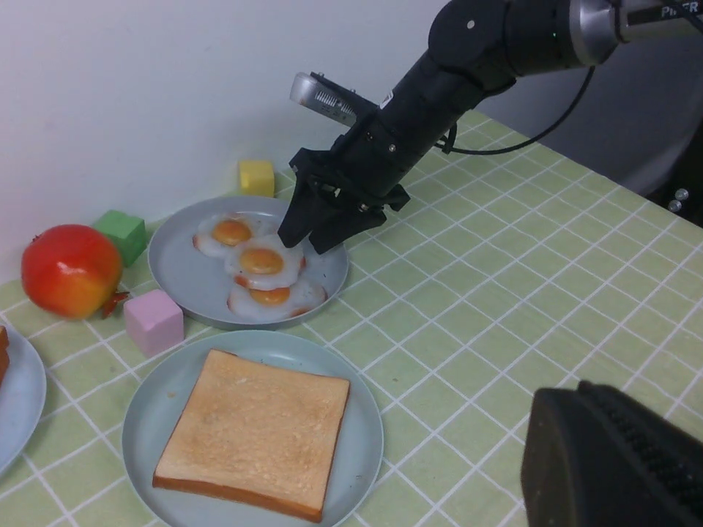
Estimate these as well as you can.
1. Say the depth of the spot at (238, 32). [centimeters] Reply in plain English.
63.1 centimetres from the camera.
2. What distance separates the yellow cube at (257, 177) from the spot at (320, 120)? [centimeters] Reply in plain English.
Roughly 12.3 centimetres.
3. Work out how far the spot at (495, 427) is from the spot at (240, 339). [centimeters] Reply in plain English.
About 22.7 centimetres.
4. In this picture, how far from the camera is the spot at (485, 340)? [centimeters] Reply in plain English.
About 64.3 centimetres.
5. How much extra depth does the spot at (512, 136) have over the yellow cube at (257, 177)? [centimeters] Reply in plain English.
About 26.3 centimetres further away.
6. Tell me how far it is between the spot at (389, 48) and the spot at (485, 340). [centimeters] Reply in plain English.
Just about 38.6 centimetres.
